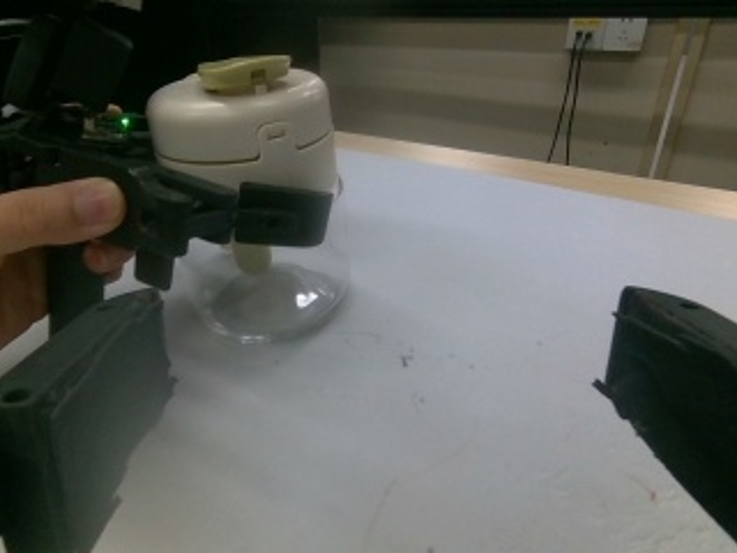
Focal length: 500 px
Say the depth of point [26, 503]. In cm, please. 5.8
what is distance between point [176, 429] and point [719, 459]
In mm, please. 184
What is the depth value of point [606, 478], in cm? 17.6
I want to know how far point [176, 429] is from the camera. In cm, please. 20.0
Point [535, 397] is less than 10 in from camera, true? Yes
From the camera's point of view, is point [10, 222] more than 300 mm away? No
